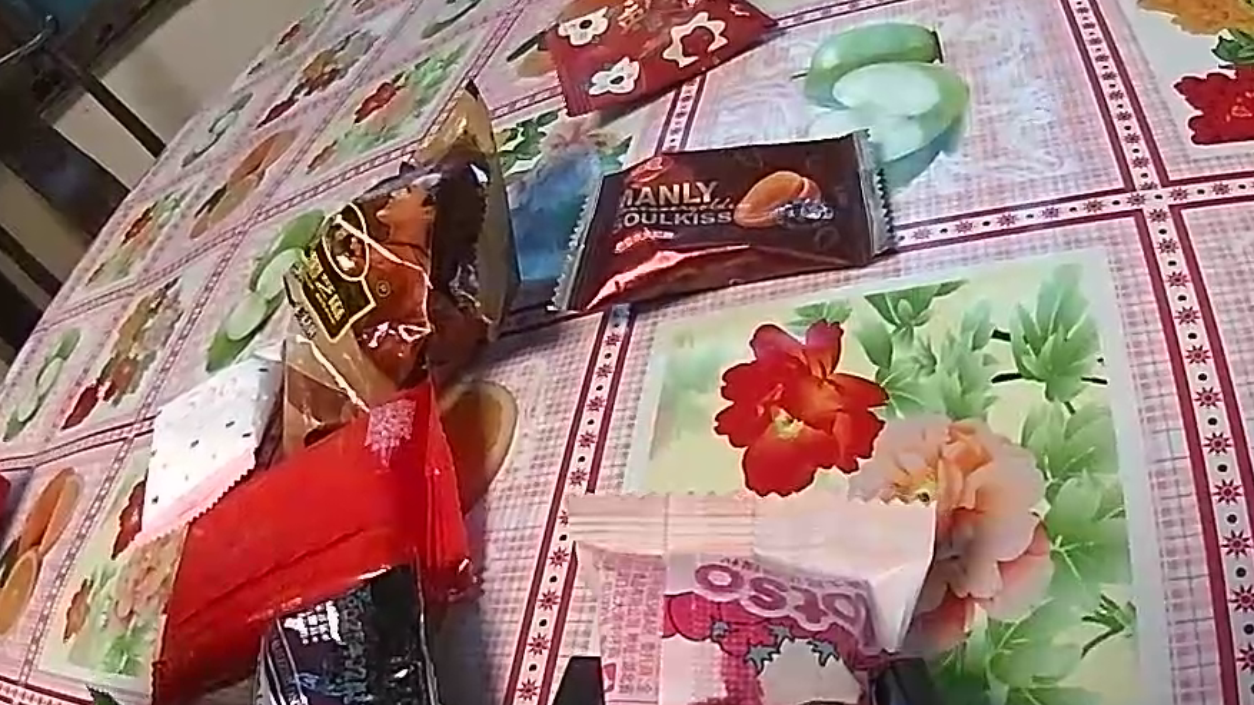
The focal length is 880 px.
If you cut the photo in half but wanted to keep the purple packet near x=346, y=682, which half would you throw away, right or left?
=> right
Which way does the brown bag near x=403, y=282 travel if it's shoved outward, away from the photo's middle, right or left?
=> left
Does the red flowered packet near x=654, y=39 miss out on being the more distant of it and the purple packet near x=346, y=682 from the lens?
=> no
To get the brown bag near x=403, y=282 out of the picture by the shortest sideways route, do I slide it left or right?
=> left
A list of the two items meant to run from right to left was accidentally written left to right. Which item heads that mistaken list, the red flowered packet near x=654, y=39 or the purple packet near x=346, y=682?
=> the purple packet
